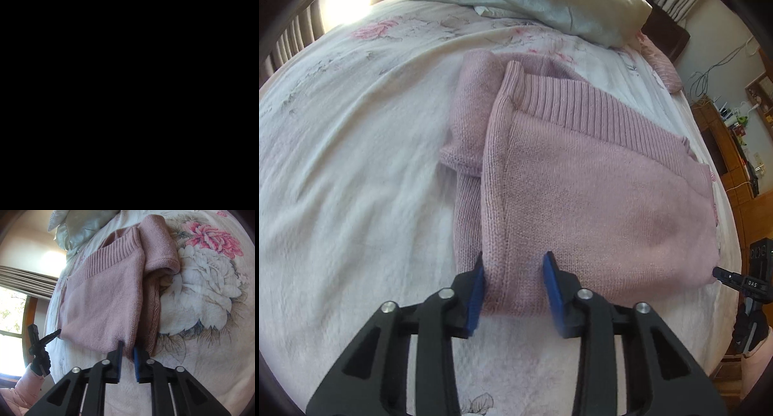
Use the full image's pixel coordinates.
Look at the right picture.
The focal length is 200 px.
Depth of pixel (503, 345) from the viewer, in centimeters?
approximately 11.2 centimeters

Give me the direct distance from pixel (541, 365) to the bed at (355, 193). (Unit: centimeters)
approximately 19.3 centimeters

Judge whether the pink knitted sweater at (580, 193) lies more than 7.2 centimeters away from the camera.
yes

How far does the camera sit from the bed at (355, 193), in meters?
approximately 0.112 meters

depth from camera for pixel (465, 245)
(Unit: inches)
approximately 5.0 inches

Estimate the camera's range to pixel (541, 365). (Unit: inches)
approximately 4.5 inches

